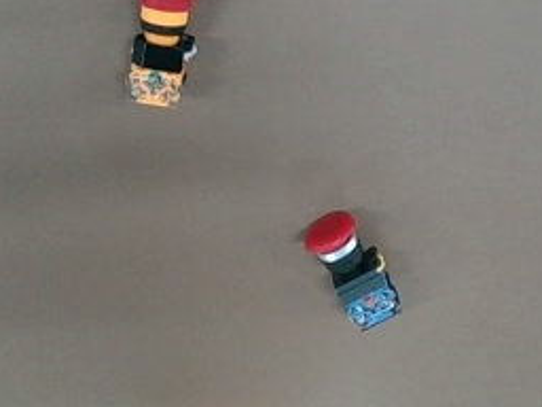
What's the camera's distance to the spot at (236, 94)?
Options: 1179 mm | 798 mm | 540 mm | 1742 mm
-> 540 mm
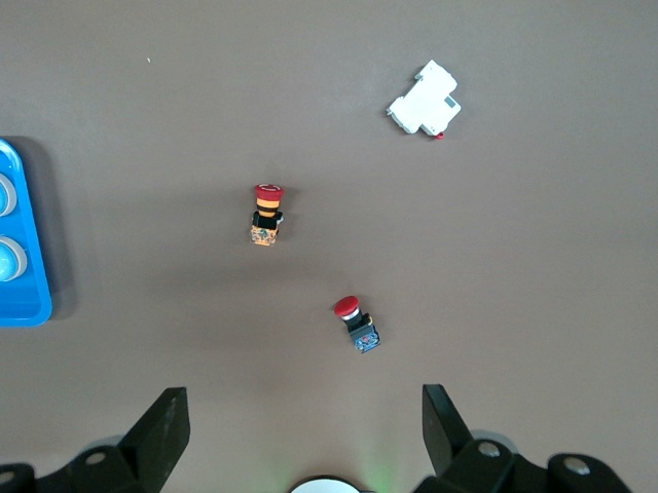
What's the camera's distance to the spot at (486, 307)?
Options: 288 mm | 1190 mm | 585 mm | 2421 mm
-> 585 mm
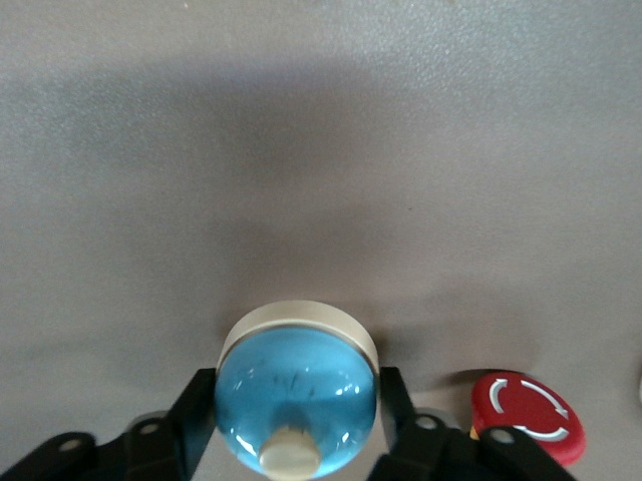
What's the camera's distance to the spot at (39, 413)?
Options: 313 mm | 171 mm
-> 171 mm
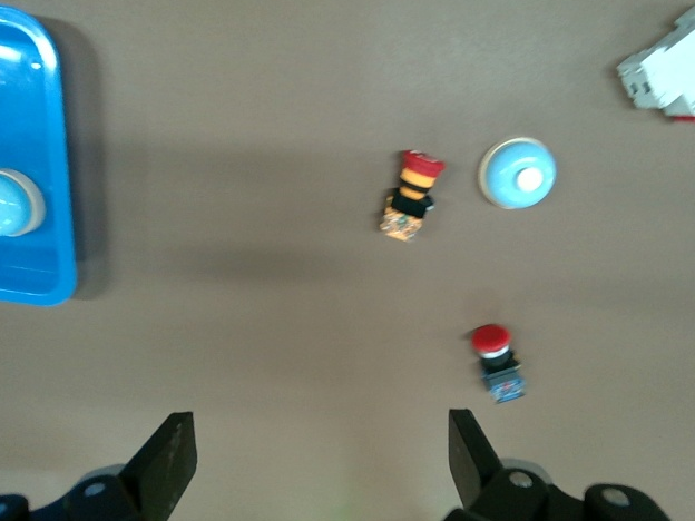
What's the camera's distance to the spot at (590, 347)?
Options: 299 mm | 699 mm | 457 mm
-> 457 mm
